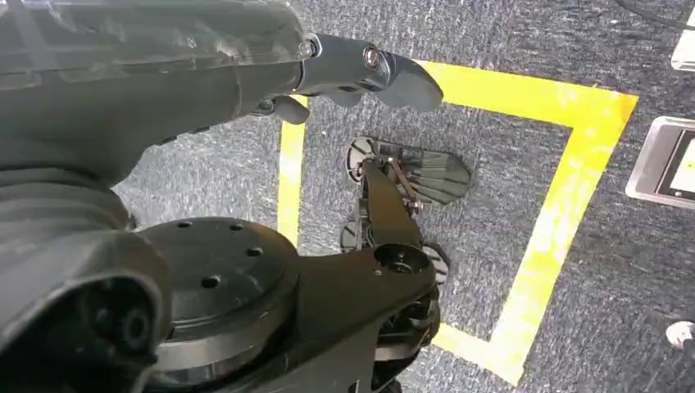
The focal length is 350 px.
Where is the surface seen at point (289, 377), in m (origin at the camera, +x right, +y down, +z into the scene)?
(-0.035, 0.100, 0.194)

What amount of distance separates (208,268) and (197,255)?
0.015 m

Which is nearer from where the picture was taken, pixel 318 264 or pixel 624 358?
pixel 318 264

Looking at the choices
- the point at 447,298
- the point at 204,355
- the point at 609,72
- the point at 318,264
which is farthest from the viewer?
the point at 447,298

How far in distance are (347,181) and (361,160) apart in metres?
0.066

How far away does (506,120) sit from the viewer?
1.773 feet

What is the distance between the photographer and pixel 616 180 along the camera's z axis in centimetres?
50.3

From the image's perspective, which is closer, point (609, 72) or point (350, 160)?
point (609, 72)

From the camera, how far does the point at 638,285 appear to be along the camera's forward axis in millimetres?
529

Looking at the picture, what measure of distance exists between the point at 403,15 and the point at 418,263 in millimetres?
429

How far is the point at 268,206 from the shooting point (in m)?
0.814

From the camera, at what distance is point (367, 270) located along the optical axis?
27.8 cm

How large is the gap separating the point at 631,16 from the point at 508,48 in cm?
14.7

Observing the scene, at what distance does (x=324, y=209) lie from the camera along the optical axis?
29.36 inches

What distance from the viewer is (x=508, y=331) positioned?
63.4 cm

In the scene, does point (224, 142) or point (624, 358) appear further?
point (224, 142)

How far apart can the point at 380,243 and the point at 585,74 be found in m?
0.399

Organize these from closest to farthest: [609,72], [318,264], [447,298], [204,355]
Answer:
[204,355] → [318,264] → [609,72] → [447,298]

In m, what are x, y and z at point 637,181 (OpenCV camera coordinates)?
(0.403, -0.024, 0.493)

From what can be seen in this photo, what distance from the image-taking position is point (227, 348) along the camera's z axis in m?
0.165

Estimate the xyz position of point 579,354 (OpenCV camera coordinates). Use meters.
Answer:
(0.386, 0.269, 0.594)

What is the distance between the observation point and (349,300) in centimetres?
24.1

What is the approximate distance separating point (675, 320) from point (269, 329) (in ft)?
2.105
